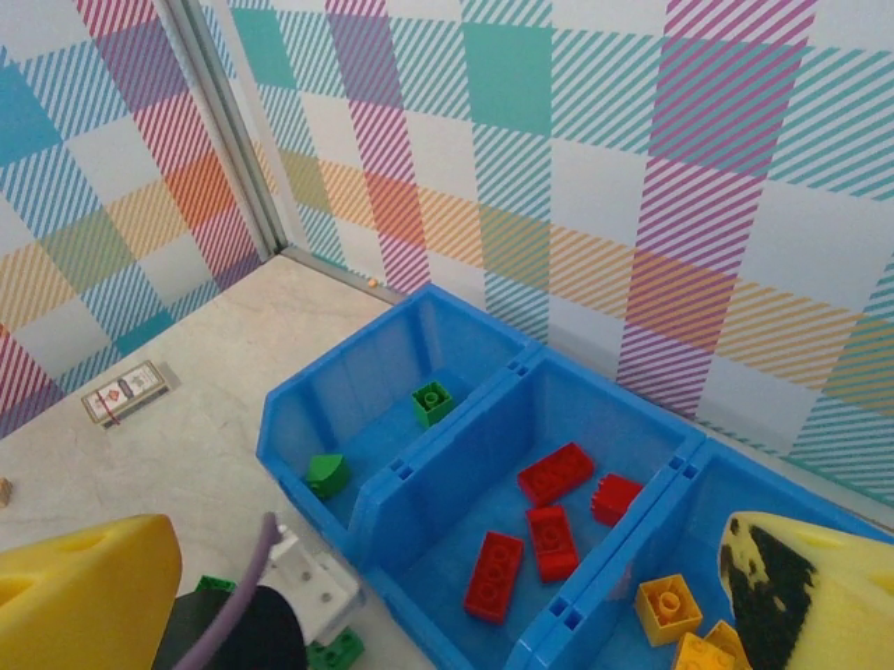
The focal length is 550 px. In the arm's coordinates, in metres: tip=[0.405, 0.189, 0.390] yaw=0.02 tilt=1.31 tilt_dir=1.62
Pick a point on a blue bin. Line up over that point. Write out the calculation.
Blue bin: pixel (426, 517)
Going straight down, the gripper lands: below the picture
Error right in the picture ≈ -0.046 m
Error up in the picture ≈ 0.196 m
Picture right, in the arm's axes = (cos(yaw), sin(yaw)) = (cos(0.02), sin(0.02)) = (1.000, 0.020)
Picture up, in the arm's axes = (-sin(yaw), cos(yaw)) = (-0.020, 1.000)
Move = error right × picture right + error up × picture up = -0.046 × (1.000, 0.020) + 0.196 × (-0.020, 1.000) = (-0.050, 0.195) m
New position = tip + move = (0.405, 0.189) + (-0.050, 0.195) = (0.355, 0.384) m
Length of the move = √((-0.050)² + 0.195²) = 0.201 m
Lined up to begin with (within 0.02 m)? 0.201 ≥ 0.02, so no
